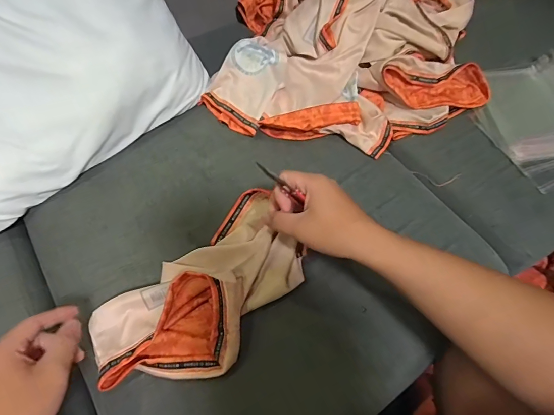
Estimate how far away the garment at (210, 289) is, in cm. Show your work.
Opposite edges: (98, 390), (292, 238)
Actual span: about 29.3 cm
Span in pixels = sqrt((292 - 98)^2 + (390 - 238)^2) = 246 px
Focal length: about 350 px
Depth = focal length * actual span / span in pixels = 350 * 29.3 / 246 = 41.7 cm
